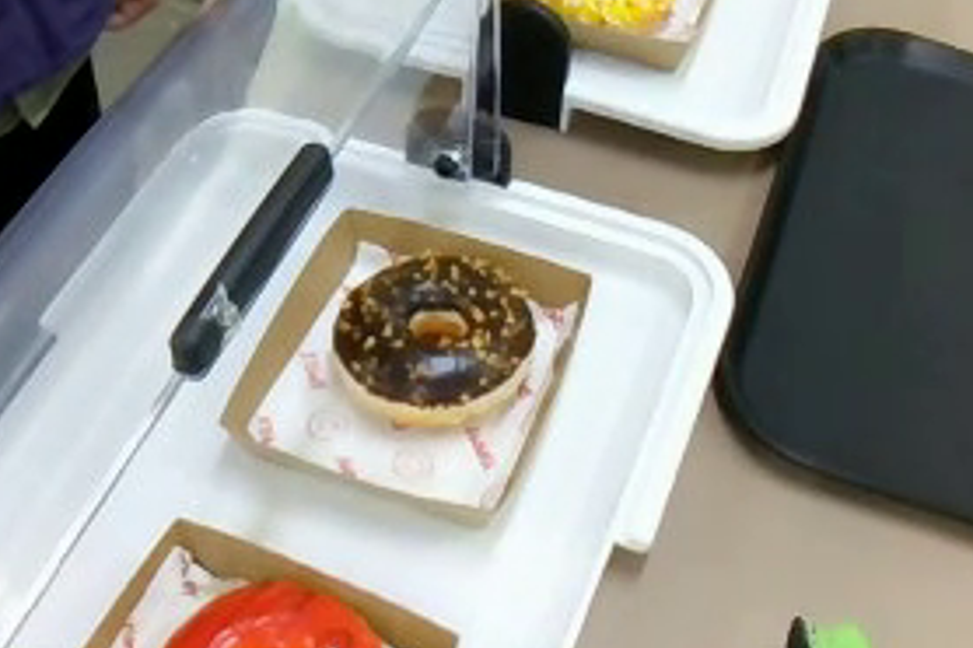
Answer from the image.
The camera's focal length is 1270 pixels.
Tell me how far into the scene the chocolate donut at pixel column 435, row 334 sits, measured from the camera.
58.3 centimeters
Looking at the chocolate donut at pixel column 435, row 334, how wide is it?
9.1 centimeters
